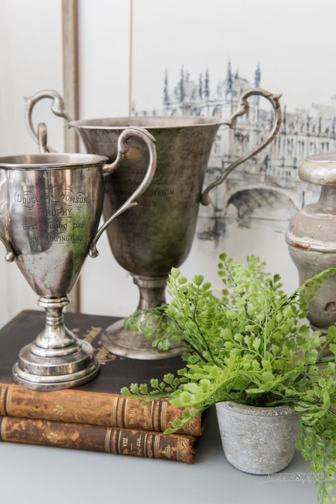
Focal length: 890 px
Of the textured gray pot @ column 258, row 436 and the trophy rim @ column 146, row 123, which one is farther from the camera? trophy rim
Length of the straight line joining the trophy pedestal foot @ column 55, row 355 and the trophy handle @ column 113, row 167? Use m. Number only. 0.216
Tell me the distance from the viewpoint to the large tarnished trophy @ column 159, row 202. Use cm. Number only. 99.2
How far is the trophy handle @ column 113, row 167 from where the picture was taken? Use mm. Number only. 949
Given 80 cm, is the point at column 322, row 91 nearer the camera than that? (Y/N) N
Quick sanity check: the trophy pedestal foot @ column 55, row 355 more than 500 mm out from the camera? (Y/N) Y
